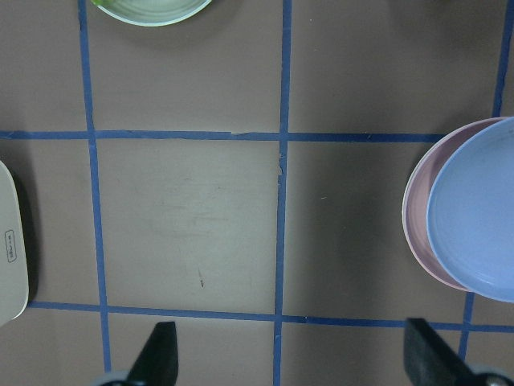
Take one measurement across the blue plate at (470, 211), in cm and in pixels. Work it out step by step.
True span: about 17.7 cm
Opposite edges: (470, 138), (470, 289)
Apparent span = 289 - 138 = 151 px
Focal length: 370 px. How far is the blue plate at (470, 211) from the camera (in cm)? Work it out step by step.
Depth = focal length * true span / apparent span = 370 * 17.7 / 151 = 43.4 cm
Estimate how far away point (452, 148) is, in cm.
42.4
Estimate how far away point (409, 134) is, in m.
0.439
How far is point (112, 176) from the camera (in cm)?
47.9
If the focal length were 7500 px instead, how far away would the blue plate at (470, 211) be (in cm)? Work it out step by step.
Depth = focal length * true span / apparent span = 7500 * 17.7 / 151 = 879.1 cm
